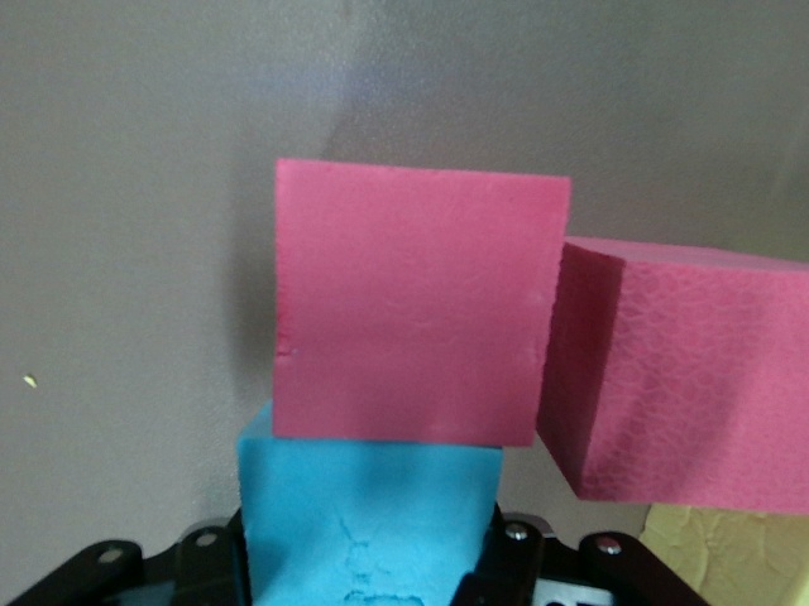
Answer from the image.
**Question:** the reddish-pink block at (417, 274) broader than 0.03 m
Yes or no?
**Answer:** Yes

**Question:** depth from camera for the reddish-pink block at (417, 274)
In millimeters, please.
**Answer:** 95

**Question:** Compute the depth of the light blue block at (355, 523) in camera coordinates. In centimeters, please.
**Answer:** 11

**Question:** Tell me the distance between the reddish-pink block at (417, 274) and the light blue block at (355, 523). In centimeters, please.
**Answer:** 6

